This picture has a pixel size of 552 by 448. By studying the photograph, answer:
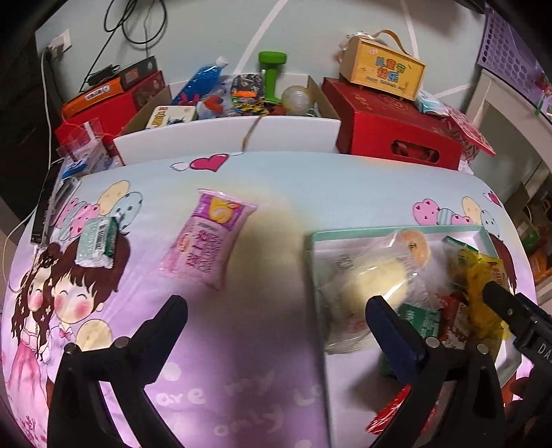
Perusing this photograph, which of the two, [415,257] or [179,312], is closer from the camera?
[179,312]

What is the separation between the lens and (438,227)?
20.6 cm

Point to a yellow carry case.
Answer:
(383,69)

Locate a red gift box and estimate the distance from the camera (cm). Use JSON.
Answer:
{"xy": [397, 128], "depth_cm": 33.0}

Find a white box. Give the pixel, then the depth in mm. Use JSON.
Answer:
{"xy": [228, 138], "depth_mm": 311}

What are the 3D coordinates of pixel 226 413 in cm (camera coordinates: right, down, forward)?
(-4.1, 14.7, 12.8)

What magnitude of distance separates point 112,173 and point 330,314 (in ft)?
1.274

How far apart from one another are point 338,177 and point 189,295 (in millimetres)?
238

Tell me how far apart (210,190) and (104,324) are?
0.204 metres

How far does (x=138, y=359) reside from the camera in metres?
0.055

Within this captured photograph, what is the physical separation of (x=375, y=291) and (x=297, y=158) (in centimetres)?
22.9

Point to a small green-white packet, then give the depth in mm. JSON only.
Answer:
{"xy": [97, 246], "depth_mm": 179}

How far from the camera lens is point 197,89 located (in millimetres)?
415

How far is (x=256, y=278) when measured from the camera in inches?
7.76

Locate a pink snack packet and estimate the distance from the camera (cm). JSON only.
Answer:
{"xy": [207, 238], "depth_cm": 18.1}

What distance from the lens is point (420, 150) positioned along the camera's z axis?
359mm

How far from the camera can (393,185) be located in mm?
279

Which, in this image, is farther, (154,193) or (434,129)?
(434,129)

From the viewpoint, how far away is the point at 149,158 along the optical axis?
320 millimetres

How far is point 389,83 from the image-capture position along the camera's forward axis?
37.9 centimetres

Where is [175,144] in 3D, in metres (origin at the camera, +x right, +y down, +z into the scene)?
(-0.169, -0.158, 0.307)

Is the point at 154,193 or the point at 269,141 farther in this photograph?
the point at 269,141
